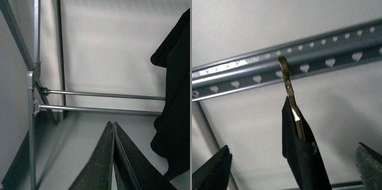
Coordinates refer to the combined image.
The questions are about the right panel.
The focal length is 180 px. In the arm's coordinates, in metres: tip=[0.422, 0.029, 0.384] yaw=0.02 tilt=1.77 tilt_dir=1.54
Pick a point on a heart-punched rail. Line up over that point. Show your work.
Heart-punched rail: pixel (265, 76)
Going straight down, the gripper lands at: (288, 148)
Offset right in the picture ≈ -0.026 m
Offset up in the picture ≈ 0.272 m
Picture right, in the arm's axes = (cos(yaw), sin(yaw)) = (cos(0.02), sin(0.02)) = (1.000, 0.020)
Picture up, in the arm's axes = (-sin(yaw), cos(yaw)) = (-0.020, 1.000)
Move = offset right · picture right + offset up · picture up = -0.026 · (1.000, 0.020) + 0.272 · (-0.020, 1.000) = (-0.031, 0.271) m
New position = tip + move = (0.422, 0.029) + (-0.031, 0.271) = (0.391, 0.300) m
Length of the move = √((-0.031)² + 0.271²) = 0.273 m
Lined up before the move (within 0.02 m)? 0.273 ≥ 0.02, so no
